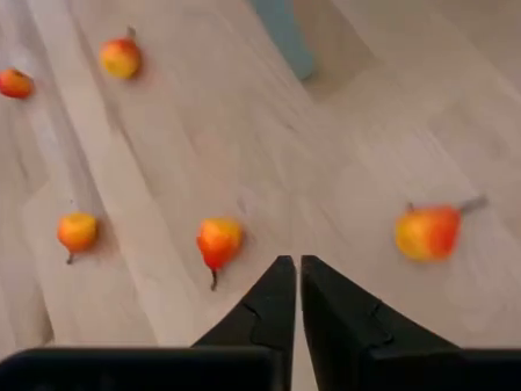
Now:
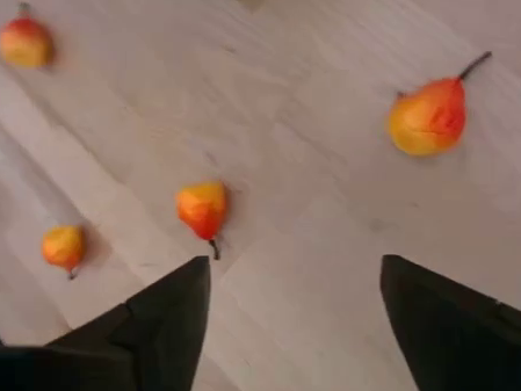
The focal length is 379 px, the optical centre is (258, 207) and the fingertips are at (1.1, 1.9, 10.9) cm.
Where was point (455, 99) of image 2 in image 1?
[452, 225]
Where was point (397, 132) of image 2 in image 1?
[401, 235]
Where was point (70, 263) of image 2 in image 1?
[75, 249]
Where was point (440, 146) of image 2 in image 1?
[430, 256]
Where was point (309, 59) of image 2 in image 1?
[348, 156]
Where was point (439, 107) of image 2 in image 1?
[438, 226]
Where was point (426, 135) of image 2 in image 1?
[423, 244]
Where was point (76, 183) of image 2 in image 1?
[111, 183]
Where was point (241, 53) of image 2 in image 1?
[297, 132]
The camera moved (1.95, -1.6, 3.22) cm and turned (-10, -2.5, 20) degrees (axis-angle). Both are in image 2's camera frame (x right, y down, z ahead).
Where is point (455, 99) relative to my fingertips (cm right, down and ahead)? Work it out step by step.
In image 1: (452, 225)
Lens distortion: small
Without the rotation = (452, 225) rotated by (10, 2.5, -20) degrees = (460, 86)
Shift in y = 86 - 99 = -13 px
Pixels from centre = 86 - 207 = -121 px
Depth = (focal length * move down - pixels from centre * move ahead) / shift = (379 * (-1.6) - (-121) * 3.22) / (-13) = (-606.4 - (-389.62)) / (-13) = -216.78 / (-13) = 16.7 cm
Right of the camera = (x - centre x) * depth / focal length = (455 - 258) * 16.7 / 379 = 8.7 cm
Down from the camera = (y - centre y) * depth / focal length = (99 - 207) * 16.7 / 379 = -4.8 cm
From the fingertips = (right, down, depth) - fingertips = (8.7, -4.8, 16.7) - (1.1, 1.9, 10.9) = (7.6, -6.7, 5.8) cm
Between the fingers? no
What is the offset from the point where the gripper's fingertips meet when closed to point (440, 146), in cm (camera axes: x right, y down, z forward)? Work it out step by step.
In image 1: (430, 256)
Lens distortion: small
Without the rotation = (430, 256) rotated by (10, 2.5, -20) degrees = (446, 125)
Shift in y = 125 - 146 = -21 px
Pixels from centre = 125 - 207 = -82 px
Depth = (focal length * move down - pixels from centre * move ahead) / shift = (379 * (-1.6) - (-82) * 3.22) / (-21) = (-606.4 - (-264.04)) / (-21) = -342.36 / (-21) = 16.3 cm
Right of the camera = (x - centre x) * depth / focal length = (440 - 258) * 16.3 / 379 = 7.8 cm
Down from the camera = (y - centre y) * depth / focal length = (146 - 207) * 16.3 / 379 = -2.6 cm
From the fingertips = (right, down, depth) - fingertips = (7.8, -2.6, 16.3) - (1.1, 1.9, 10.9) = (6.7, -4.5, 5.4) cm
Between the fingers? no
